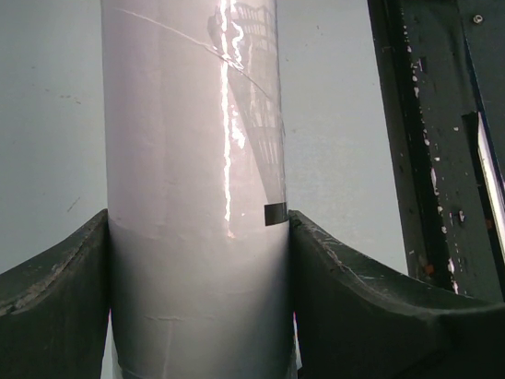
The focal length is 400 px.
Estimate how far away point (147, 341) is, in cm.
10.8
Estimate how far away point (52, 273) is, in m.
0.09
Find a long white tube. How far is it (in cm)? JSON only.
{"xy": [190, 59], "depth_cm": 10.8}
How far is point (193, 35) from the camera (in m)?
0.11
